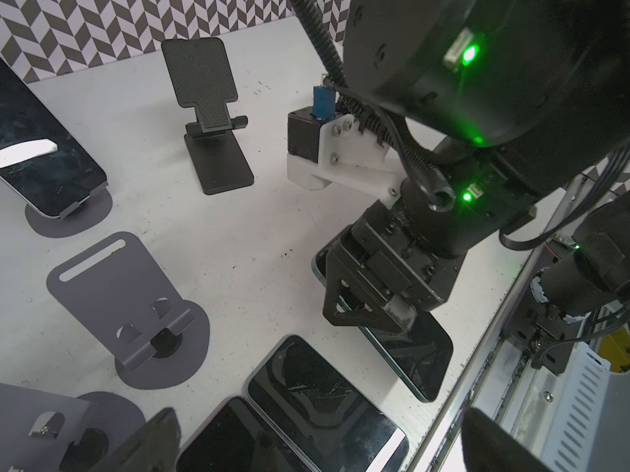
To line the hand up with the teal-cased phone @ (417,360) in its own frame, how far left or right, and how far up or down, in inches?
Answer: Right by 3.8 inches / down by 4.0 inches.
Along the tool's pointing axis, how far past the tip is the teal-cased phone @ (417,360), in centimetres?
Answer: Approximately 12.1 centimetres.
